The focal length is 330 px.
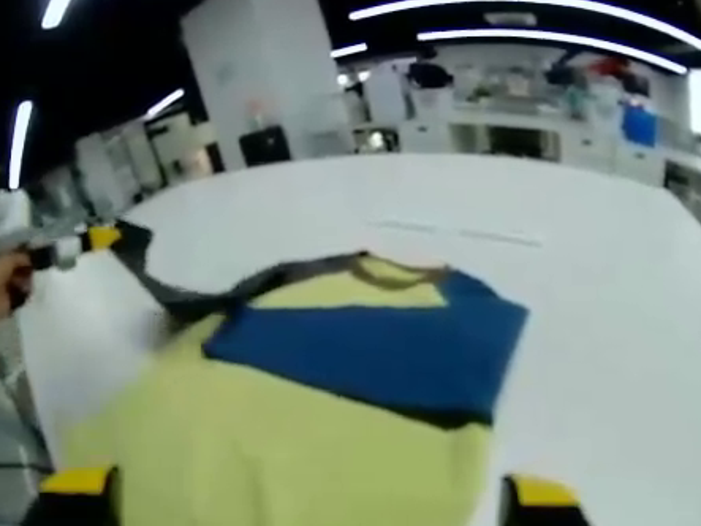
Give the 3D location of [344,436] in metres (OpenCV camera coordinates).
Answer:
(-0.002, 0.120, 0.211)

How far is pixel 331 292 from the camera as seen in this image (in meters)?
0.38

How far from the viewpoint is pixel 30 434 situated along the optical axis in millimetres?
229

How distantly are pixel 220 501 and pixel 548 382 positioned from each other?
265 mm

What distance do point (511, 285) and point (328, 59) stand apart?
12.036 ft

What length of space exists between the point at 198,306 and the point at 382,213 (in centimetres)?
36.6

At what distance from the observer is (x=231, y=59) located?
107.52 inches

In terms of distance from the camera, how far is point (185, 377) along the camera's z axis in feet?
0.95

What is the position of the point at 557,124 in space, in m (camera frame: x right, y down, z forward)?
(1.411, -0.980, 1.793)

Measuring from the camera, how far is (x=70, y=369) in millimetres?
345

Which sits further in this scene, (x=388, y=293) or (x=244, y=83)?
(x=244, y=83)

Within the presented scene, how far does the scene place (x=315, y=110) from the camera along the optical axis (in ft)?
9.11

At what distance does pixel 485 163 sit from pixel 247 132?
9.262 feet

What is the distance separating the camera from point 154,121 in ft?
14.30

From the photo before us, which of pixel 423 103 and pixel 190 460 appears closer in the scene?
pixel 190 460

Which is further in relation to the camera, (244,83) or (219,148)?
(219,148)

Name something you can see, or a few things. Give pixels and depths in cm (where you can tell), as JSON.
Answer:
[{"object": "yellow shirt", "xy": [377, 352], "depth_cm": 28.2}, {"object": "large white table", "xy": [670, 338]}]

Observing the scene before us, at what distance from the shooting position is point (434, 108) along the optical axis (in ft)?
7.14
